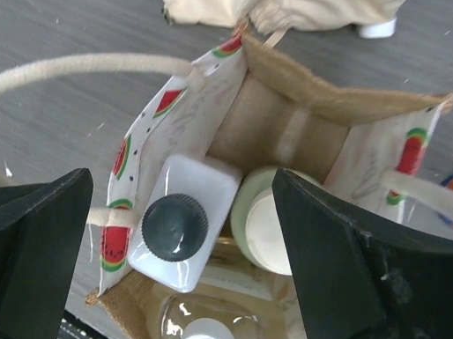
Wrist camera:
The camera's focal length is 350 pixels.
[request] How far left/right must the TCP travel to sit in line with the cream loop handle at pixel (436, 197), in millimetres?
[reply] 120 mm right, more or less.
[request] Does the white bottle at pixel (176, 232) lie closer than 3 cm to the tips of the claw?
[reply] No
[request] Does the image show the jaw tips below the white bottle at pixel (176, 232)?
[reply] No.
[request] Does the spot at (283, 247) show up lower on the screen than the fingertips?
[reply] Yes.
